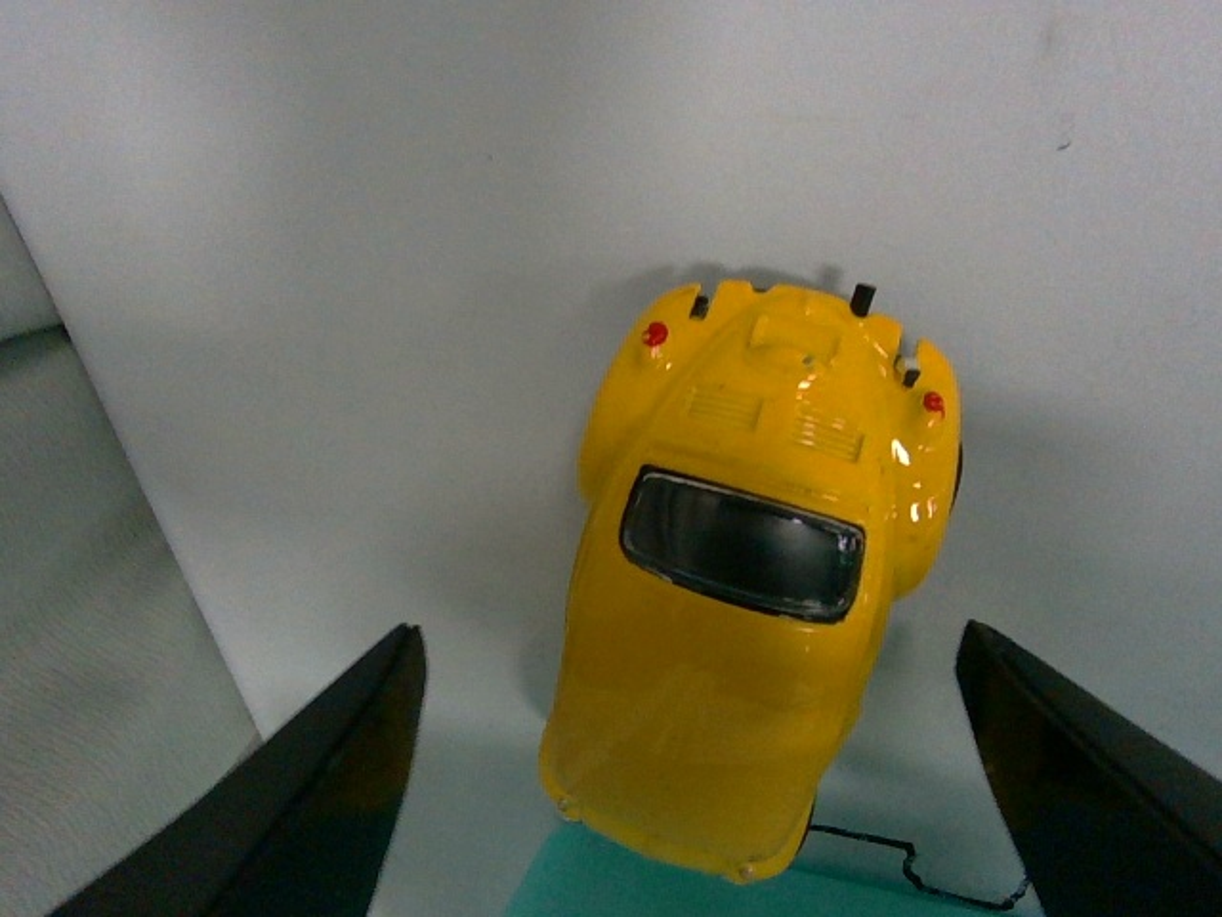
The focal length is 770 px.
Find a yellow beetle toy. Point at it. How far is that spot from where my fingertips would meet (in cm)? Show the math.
Where the fingertips would meet: at (677, 630), depth: about 10.2 cm
Yellow beetle toy: at (745, 595), depth: about 8.4 cm
Ahead = object depth - fingertip depth = 8.4 - 10.2 = -1.8 cm
Right of the fingertips: about 0.6 cm
Down from the fingertips: about -0.8 cm
Distance = sqrt(ahead^2 + right^2 + down^2) = sqrt((-1.8)^2 + 0.6^2 + (-0.8)^2) = 2.1 cm
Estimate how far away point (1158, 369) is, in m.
0.094
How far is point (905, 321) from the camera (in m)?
0.100
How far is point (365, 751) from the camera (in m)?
0.080
